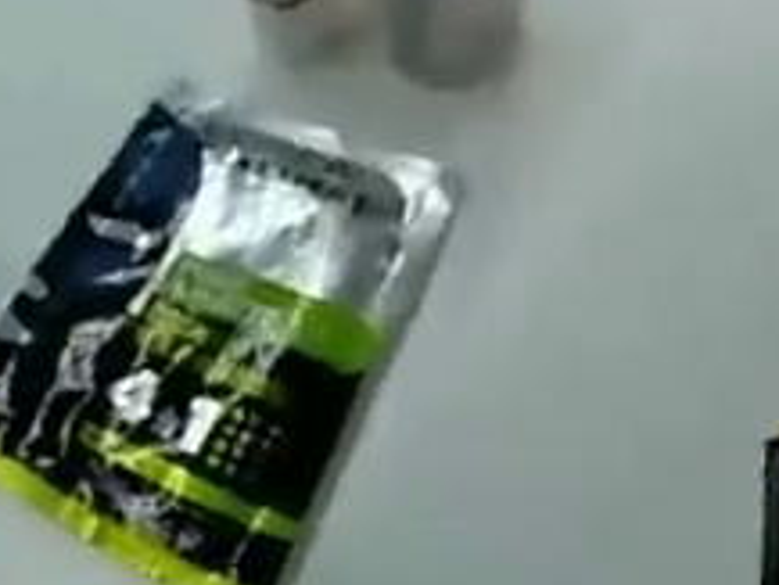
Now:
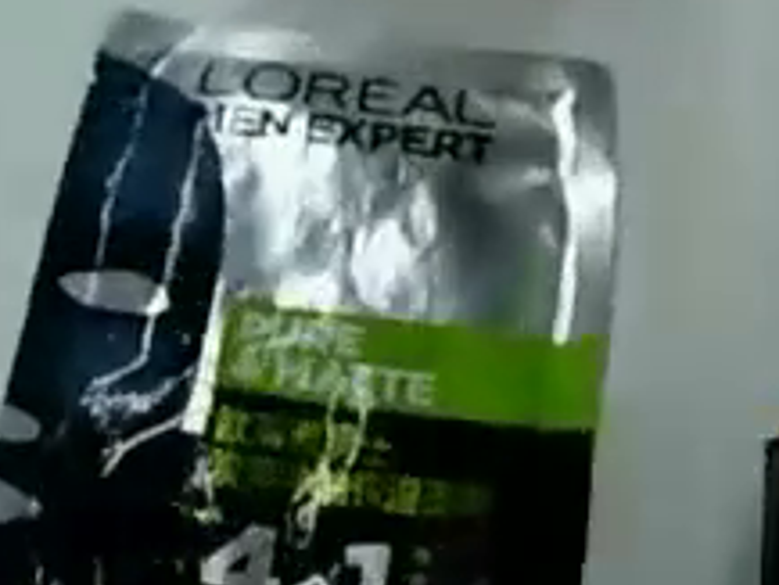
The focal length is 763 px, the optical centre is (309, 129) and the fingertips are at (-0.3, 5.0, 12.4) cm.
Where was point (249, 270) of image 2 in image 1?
[198, 239]
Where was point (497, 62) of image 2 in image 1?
[387, 160]
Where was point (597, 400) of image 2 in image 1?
[387, 361]
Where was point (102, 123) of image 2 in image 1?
[140, 141]
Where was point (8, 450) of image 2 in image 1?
[25, 299]
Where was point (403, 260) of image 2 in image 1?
[293, 255]
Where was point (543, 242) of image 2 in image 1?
[379, 264]
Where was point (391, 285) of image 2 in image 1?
[280, 267]
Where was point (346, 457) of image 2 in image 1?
[221, 353]
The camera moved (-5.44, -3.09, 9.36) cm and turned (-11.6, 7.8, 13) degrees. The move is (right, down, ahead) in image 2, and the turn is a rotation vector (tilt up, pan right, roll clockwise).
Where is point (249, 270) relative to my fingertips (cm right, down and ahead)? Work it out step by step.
Match in image 1: (198, 239)
Lens distortion: small
Corrected for the turn = (198, 239) rotated by (11.6, -7.8, -13) degrees = (102, 120)
Shift in y = 120 - 270 = -150 px
Pixels from centre = 120 - 129 = -9 px
Depth = (focal length * move down - pixels from centre * move ahead) / shift = (763 * (-3.09) - (-9) * 9.36) / (-150) = (-2357.67 - (-84.24)) / (-150) = -2273.43 / (-150) = 15.2 cm
Right of the camera = (x - centre x) * depth / focal length = (249 - 309) * 15.2 / 763 = -1.2 cm
Down from the camera = (y - centre y) * depth / focal length = (270 - 129) * 15.2 / 763 = 2.8 cm
Offset = (right, down, depth) - fingertips = (-1.2, 2.8, 15.2) - (-0.3, 5.0, 12.4) = (-0.9, -2.2, 2.8) cm
Between the fingers? no
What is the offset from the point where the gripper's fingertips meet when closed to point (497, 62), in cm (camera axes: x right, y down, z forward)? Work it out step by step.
Match in image 1: (387, 160)
Lens distortion: small
Corrected for the turn = (387, 160) rotated by (11.6, -7.8, -13) degrees = (271, -1)
Shift in x = 271 - 497 = -226 px
Pixels from centre = 271 - 309 = -38 px
Depth = (focal length * move right - pixels from centre * move ahead) / shift = (763 * (-5.44) - (-38) * 9.36) / (-226) = (-4150.72 - (-355.68)) / (-226) = -3795.04 / (-226) = 16.8 cm
Right of the camera = (x - centre x) * depth / focal length = (497 - 309) * 16.8 / 763 = 4.1 cm
Down from the camera = (y - centre y) * depth / focal length = (62 - 129) * 16.8 / 763 = -1.5 cm
Offset = (right, down, depth) - fingertips = (4.1, -1.5, 16.8) - (-0.3, 5.0, 12.4) = (4.4, -6.5, 4.4) cm
Between the fingers? no
